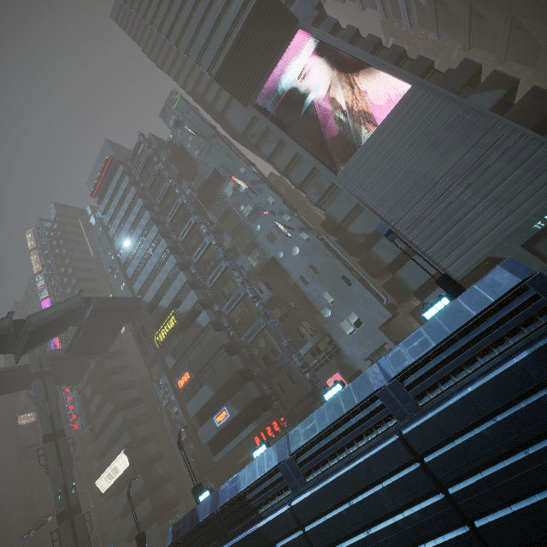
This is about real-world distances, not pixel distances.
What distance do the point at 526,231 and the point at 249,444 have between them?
2947 centimetres

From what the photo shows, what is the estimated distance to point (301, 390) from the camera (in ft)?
83.7

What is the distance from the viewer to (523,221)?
16.4 m

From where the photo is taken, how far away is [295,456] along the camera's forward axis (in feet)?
39.8

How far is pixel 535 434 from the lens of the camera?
7.50m

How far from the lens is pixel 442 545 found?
8.47 m

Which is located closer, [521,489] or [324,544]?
[521,489]

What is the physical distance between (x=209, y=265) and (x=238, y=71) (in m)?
21.4

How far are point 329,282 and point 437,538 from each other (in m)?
17.8

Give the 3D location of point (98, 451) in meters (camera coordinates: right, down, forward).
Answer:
(-28.06, 28.61, 43.91)

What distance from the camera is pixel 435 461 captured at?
8742 mm

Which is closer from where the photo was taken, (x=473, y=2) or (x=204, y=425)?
(x=204, y=425)

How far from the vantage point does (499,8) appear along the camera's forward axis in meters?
34.2

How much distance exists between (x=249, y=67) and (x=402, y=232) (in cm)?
2371

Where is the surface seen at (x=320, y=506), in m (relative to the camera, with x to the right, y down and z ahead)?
(1.86, 9.15, 10.74)

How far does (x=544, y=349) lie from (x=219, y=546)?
1700cm

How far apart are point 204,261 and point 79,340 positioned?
20.3m

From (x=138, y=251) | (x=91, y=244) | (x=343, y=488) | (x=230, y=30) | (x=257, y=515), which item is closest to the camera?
(x=343, y=488)

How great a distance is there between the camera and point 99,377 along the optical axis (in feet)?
150

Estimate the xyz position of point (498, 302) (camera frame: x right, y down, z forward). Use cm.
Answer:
(699, 91, 848)

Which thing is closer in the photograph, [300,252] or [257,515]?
[257,515]

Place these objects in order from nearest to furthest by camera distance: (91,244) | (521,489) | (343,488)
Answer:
(521,489) < (343,488) < (91,244)

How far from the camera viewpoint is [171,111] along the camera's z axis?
1630 inches
